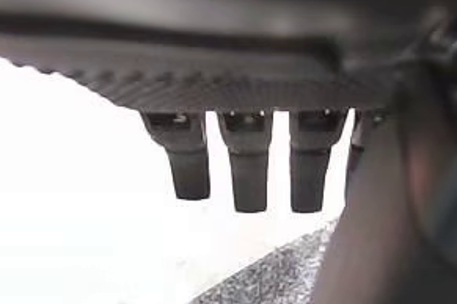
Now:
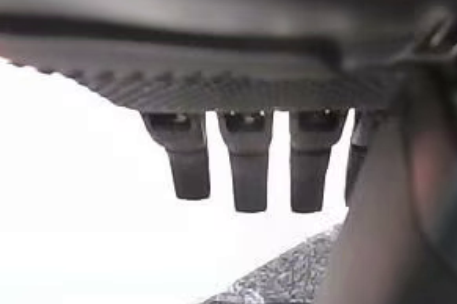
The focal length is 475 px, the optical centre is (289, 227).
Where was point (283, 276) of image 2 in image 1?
[250, 288]
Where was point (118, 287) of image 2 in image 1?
[75, 301]
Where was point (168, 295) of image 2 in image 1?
out of view
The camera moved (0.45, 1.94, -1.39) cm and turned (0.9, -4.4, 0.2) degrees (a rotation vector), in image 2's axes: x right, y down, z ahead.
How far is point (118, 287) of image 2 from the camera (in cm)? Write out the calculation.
In image 1: (75, 301)
Lens distortion: small
Corrected for the turn = (75, 301) rotated by (-0.9, 4.4, -0.2) degrees = (117, 307)
Parallax in y = 307 - 287 = 20 px
Pixels from centre = 307 - 227 = 80 px
Depth = (focal length * move down - pixels from centre * move ahead) / parallax = (475 * 1.94 - 80 * (-1.39)) / 20 = (921.5 - (-111.2)) / 20 = 1032.7 / 20 = 51.6 cm
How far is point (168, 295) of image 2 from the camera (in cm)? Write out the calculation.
In image 1: out of view, so can't triangulate
Depth by eye ~ 51.6 cm
